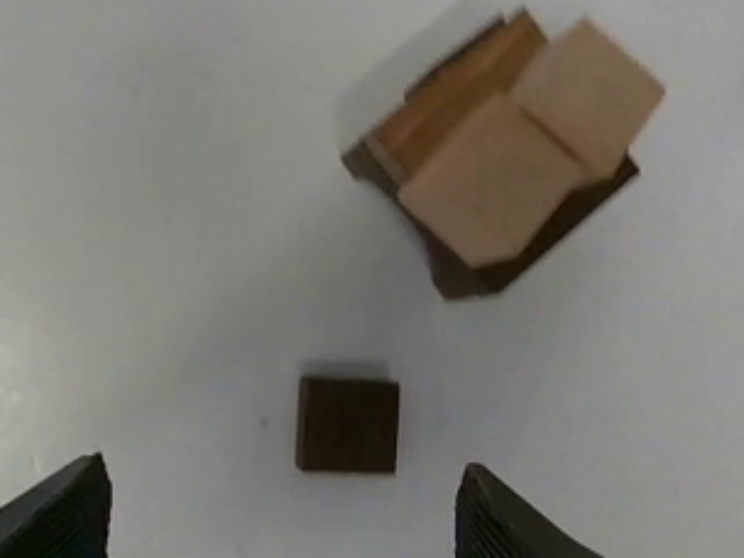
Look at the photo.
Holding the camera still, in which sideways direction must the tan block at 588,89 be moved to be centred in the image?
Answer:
left
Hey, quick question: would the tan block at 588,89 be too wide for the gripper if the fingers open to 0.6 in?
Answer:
yes
